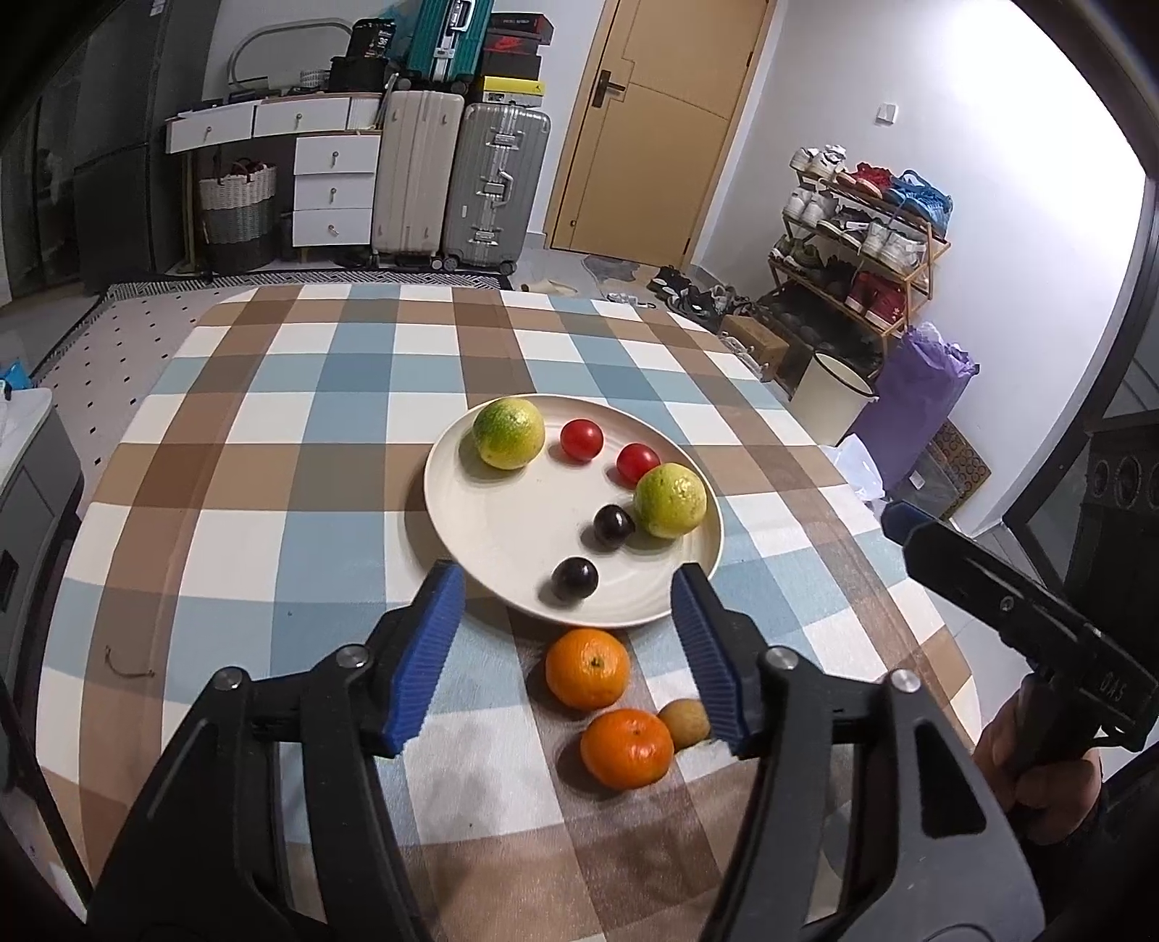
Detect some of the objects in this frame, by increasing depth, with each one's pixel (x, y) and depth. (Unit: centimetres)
small brown fruit: [687, 721], 18.0 cm
dark purple grape: [575, 578], 22.9 cm
yellow-green citrus fruit: [670, 501], 26.6 cm
dark purple grape: [612, 524], 27.0 cm
white round plate: [509, 531], 27.2 cm
yellow-green citrus fruit: [508, 433], 28.0 cm
red cherry tomato: [635, 459], 32.0 cm
red cherry tomato: [582, 440], 32.3 cm
purple plastic bag: [918, 384], 104.2 cm
woven basket: [233, 190], 114.0 cm
white trash bin: [829, 396], 119.1 cm
woven basket: [245, 223], 127.6 cm
silver suitcase: [420, 130], 128.8 cm
woven basket: [234, 258], 134.0 cm
silver suitcase: [500, 156], 143.5 cm

